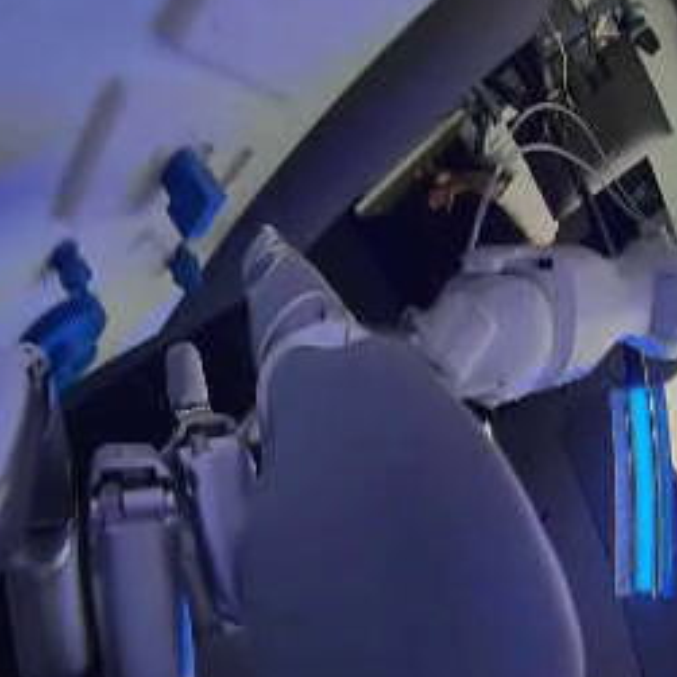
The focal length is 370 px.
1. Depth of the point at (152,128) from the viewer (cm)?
11.4 cm
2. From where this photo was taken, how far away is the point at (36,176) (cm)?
8.6 cm
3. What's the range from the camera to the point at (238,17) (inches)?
4.0 in
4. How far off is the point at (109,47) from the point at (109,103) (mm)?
18 mm
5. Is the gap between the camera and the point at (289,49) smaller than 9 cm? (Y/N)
N
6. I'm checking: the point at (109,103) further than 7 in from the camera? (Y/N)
N
